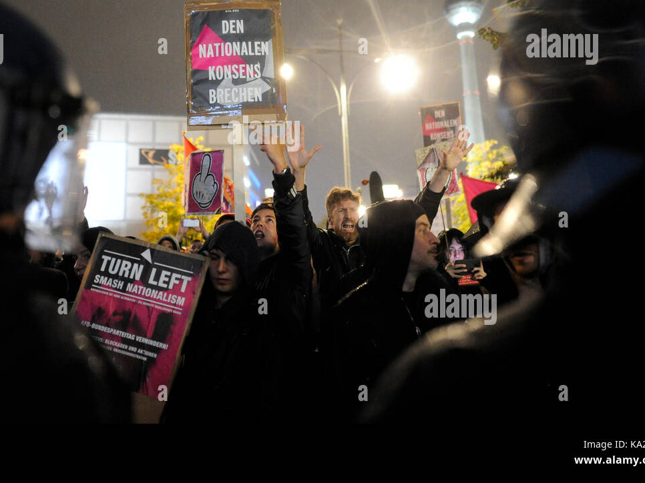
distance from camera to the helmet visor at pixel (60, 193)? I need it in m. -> About 1.197 metres.
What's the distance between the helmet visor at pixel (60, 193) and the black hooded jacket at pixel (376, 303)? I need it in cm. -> About 162.9 centimetres.
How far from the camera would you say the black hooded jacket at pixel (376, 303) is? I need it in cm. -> About 255.8 centimetres.
